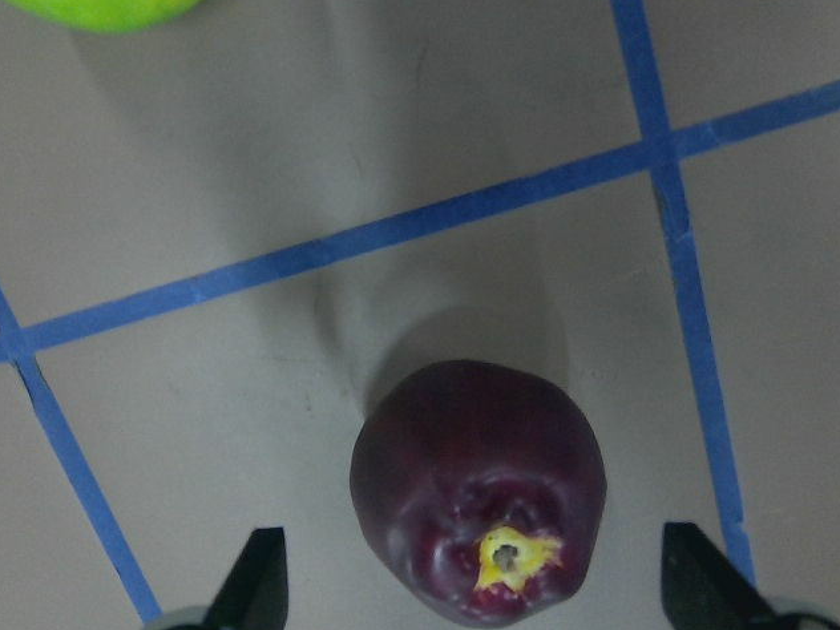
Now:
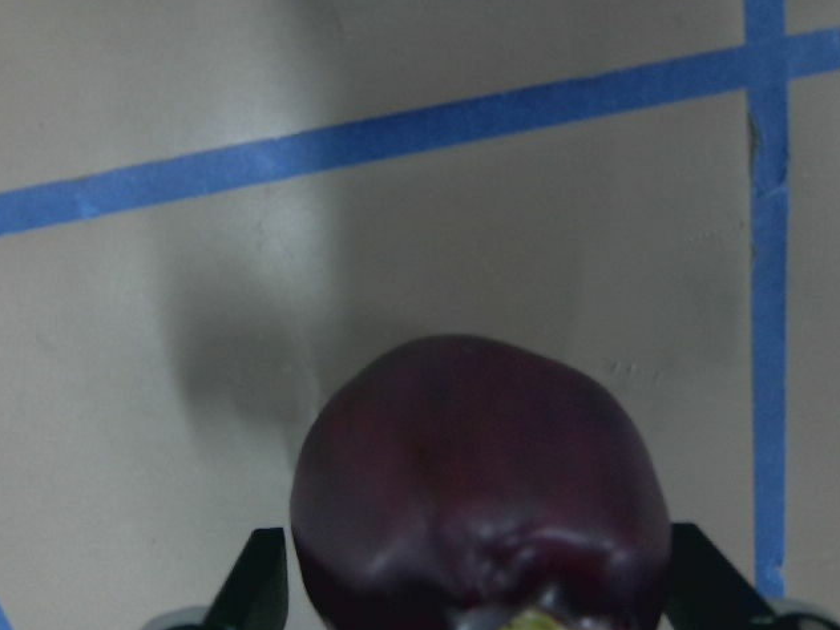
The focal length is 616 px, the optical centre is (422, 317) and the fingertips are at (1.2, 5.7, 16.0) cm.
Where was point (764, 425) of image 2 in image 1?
[708, 409]
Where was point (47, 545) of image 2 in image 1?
[179, 534]
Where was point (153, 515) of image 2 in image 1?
[253, 507]
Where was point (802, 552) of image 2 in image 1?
[758, 508]
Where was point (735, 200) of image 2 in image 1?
[654, 245]
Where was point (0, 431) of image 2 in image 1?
[144, 453]
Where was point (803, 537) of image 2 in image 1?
[757, 496]
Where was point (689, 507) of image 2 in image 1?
[658, 477]
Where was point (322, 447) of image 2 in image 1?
[366, 443]
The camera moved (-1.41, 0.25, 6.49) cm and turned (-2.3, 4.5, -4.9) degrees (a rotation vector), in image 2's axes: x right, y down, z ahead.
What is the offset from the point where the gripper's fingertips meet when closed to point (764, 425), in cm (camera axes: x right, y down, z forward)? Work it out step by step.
In image 1: (708, 409)
Lens distortion: small
Corrected for the turn = (708, 409) rotated by (2.3, -4.5, 4.9) degrees = (642, 402)
Parallax in x = 642 - 764 = -122 px
Pixels from centre = 642 - 422 = 220 px
Depth = (focal length * move right - pixels from centre * move ahead) / parallax = (616 * (-1.41) - 220 * 6.49) / (-122) = (-868.56 - 1427.8) / (-122) = -2296.36 / (-122) = 18.8 cm
Right of the camera = (x - centre x) * depth / focal length = (764 - 422) * 18.8 / 616 = 10.4 cm
Down from the camera = (y - centre y) * depth / focal length = (425 - 317) * 18.8 / 616 = 3.3 cm
From the fingertips = (right, down, depth) - fingertips = (10.4, 3.3, 18.8) - (1.2, 5.7, 16.0) = (9.2, -2.4, 2.8) cm
Would the fingertips close on that exact spot? no
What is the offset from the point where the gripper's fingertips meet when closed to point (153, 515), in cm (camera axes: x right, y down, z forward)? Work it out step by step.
In image 1: (253, 507)
Lens distortion: small
Corrected for the turn = (253, 507) rotated by (2.3, -4.5, 4.9) degrees = (187, 467)
Parallax in y = 467 - 515 = -48 px
Pixels from centre = 467 - 317 = 150 px
Depth = (focal length * move down - pixels from centre * move ahead) / parallax = (616 * 0.25 - 150 * 6.49) / (-48) = (154 - 973.5) / (-48) = -819.5 / (-48) = 17.1 cm
Right of the camera = (x - centre x) * depth / focal length = (153 - 422) * 17.1 / 616 = -7.5 cm
Down from the camera = (y - centre y) * depth / focal length = (515 - 317) * 17.1 / 616 = 5.5 cm
From the fingertips = (right, down, depth) - fingertips = (-7.5, 5.5, 17.1) - (1.2, 5.7, 16.0) = (-8.7, -0.2, 1.1) cm
Would the fingertips close on that exact spot? no
